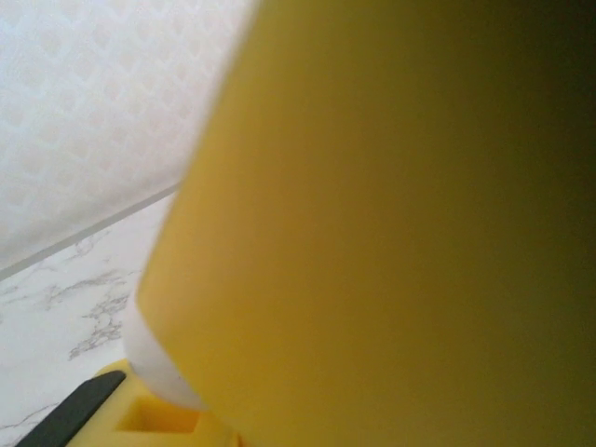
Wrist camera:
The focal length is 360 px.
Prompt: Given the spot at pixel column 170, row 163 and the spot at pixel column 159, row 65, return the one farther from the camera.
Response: The spot at pixel column 170, row 163.

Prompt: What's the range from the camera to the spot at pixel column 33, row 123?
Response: 17.8 inches.

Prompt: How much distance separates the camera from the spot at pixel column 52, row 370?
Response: 15.3 inches.

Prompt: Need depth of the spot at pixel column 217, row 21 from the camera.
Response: 24.1 inches.

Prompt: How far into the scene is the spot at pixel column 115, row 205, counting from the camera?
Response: 24.1 inches.

